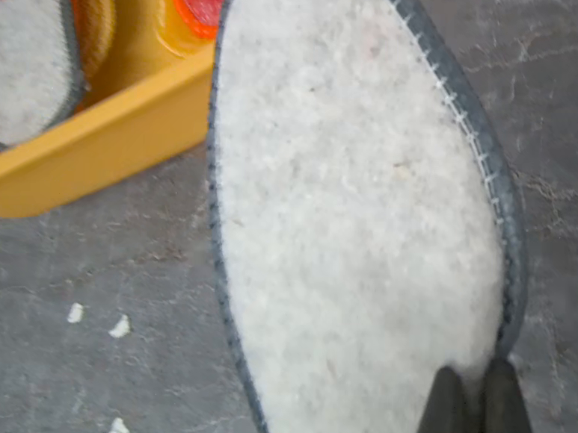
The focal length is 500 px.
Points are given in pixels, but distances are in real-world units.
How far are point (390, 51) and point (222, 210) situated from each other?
6.2cm

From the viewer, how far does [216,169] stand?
14.2 centimetres

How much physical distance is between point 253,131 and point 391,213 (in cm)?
4.4

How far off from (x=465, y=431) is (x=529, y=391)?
0.12 metres

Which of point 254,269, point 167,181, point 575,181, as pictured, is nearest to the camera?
point 254,269

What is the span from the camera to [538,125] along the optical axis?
196mm

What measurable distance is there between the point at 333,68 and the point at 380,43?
13mm

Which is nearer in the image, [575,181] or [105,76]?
[575,181]

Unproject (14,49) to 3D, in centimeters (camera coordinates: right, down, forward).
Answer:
(-13.4, -8.4, 31.3)

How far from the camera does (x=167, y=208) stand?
29.7 centimetres

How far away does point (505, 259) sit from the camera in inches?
3.27

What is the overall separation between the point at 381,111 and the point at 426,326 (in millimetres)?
39

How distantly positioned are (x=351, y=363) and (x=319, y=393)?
0.036 feet

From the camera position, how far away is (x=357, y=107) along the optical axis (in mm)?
105

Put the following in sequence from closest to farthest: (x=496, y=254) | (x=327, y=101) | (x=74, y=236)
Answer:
(x=496, y=254), (x=327, y=101), (x=74, y=236)

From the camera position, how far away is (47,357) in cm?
31.7

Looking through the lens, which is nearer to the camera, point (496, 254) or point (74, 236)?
point (496, 254)

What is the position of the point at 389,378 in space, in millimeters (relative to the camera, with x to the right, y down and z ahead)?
(20, 28, 102)

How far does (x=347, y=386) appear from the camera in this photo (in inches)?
4.34

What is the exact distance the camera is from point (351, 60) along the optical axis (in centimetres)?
10.5

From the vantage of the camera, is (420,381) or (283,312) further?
(283,312)

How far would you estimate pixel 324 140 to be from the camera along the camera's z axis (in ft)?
0.37

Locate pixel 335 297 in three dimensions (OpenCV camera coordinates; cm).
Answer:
(1.0, 1.5, 11.3)
